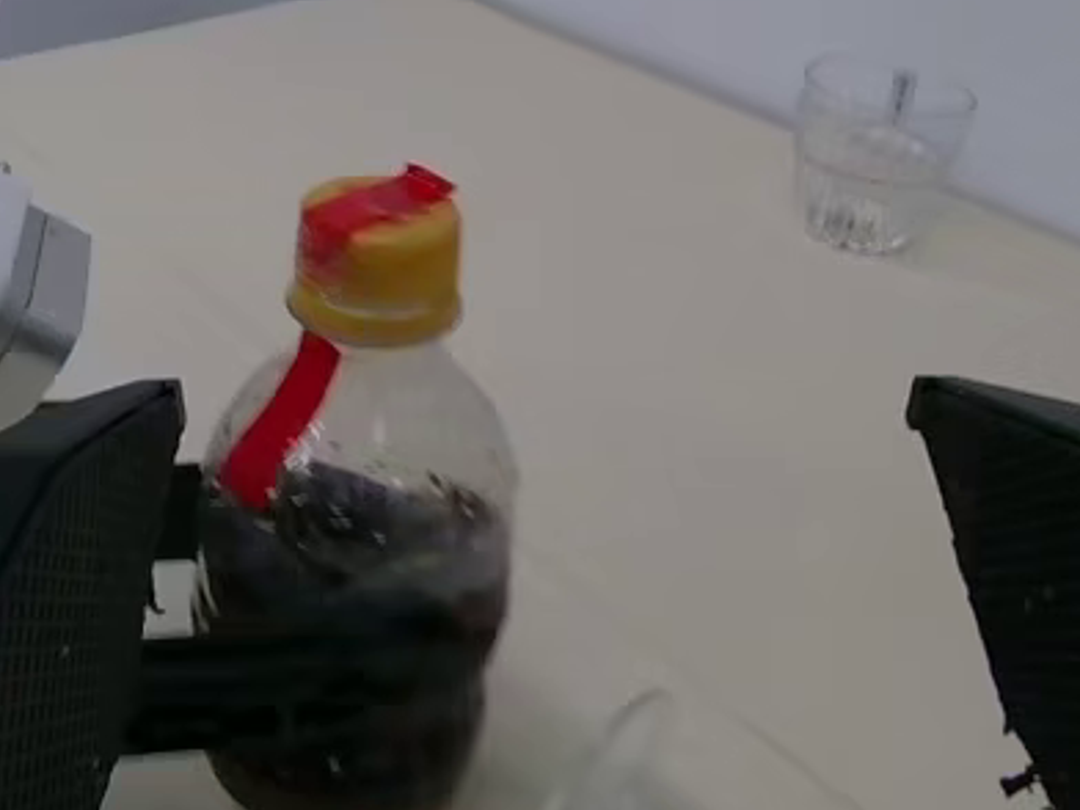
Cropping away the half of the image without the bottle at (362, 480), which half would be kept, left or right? left
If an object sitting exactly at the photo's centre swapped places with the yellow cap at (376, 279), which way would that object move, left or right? left
